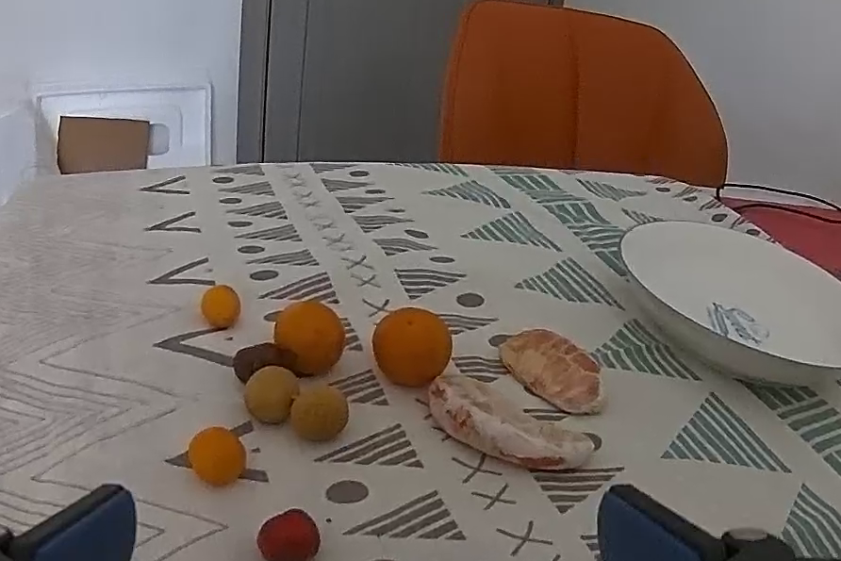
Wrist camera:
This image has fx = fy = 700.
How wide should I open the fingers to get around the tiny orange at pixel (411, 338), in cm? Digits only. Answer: 4.0
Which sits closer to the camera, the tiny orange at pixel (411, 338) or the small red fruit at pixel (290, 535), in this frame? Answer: small red fruit
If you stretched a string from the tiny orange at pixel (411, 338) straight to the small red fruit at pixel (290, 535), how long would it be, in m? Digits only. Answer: 0.137
